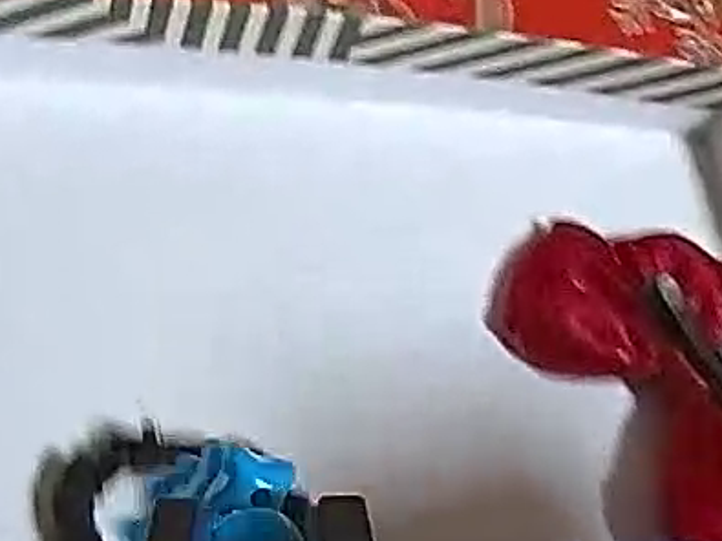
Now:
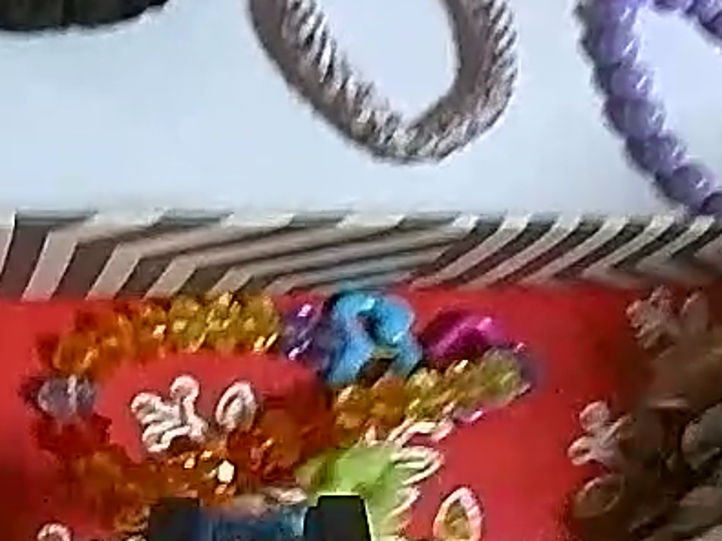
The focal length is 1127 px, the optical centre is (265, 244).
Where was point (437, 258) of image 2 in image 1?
out of view
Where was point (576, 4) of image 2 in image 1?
out of view
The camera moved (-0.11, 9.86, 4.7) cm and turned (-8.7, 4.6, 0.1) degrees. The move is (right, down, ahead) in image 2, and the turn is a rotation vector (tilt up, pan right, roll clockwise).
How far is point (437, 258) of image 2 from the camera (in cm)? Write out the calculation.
In image 1: out of view, so can't triangulate
Estimated depth ≈ 19.1 cm
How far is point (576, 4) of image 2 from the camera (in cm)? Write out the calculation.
In image 1: out of view, so can't triangulate
Estimated depth ≈ 25.6 cm
